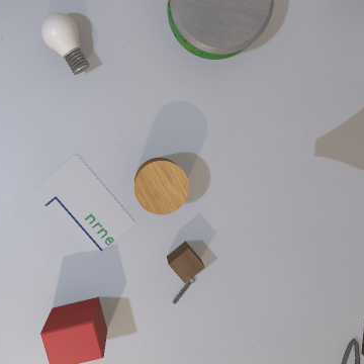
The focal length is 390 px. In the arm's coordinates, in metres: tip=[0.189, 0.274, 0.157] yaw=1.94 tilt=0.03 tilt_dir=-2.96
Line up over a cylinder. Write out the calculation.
Cylinder: pixel (161, 186)
Spot straight below the gripper: (148, 195)
Gap right in the image ≈ 0.011 m
Gap up in the image ≈ 0.007 m
Image right, in the arm's axes = (cos(yaw), sin(yaw)) = (cos(1.94), sin(1.94)) = (-0.361, 0.933)
Image up, in the arm's axes = (-sin(yaw), cos(yaw)) = (-0.933, -0.361)
Move = gap right × image right + gap up × image up = 0.011 × (-0.361, 0.933) + 0.007 × (-0.933, -0.361) = (-0.011, 0.008) m
Target = tip + move = (0.189, 0.274) + (-0.011, 0.008) = (0.178, 0.282) m
Length of the move = √((-0.011)² + 0.008²) = 0.014 m
Lined up to begin with (within 0.02 m)? 0.014 < 0.02, so yes
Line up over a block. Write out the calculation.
Block: pixel (185, 262)
Spot straight below the gripper: (148, 195)
Gap right in the image ≈ 0.034 m
Gap up in the image ≈ -0.065 m
Image right, in the arm's axes = (cos(yaw), sin(yaw)) = (cos(1.94), sin(1.94)) = (-0.361, 0.933)
Image up, in the arm's axes = (-sin(yaw), cos(yaw)) = (-0.933, -0.361)
Move = gap right × image right + gap up × image up = 0.034 × (-0.361, 0.933) + (-0.065) × (-0.933, -0.361) = (0.048, 0.055) m
Target = tip + move = (0.189, 0.274) + (0.048, 0.055) = (0.237, 0.329) m
Length of the move = √(0.048² + 0.055²) = 0.073 m
Lined up to begin with (within 0.02 m)? 0.073 ≥ 0.02, so no
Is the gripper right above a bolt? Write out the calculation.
Bolt: pixel (183, 290)
Spot straight below the gripper: (148, 195)
Gap right in the image ≈ 0.035 m
Gap up in the image ≈ -0.099 m
Image right, in the arm's axes = (cos(yaw), sin(yaw)) = (cos(1.94), sin(1.94)) = (-0.361, 0.933)
Image up, in the arm's axes = (-sin(yaw), cos(yaw)) = (-0.933, -0.361)
Move = gap right × image right + gap up × image up = 0.035 × (-0.361, 0.933) + (-0.099) × (-0.933, -0.361) = (0.080, 0.068) m
Target = tip + move = (0.189, 0.274) + (0.080, 0.068) = (0.269, 0.342) m
Length of the move = √(0.080² + 0.068²) = 0.105 m
Lined up (within 0.02 m)? 0.105 ≥ 0.02, so no
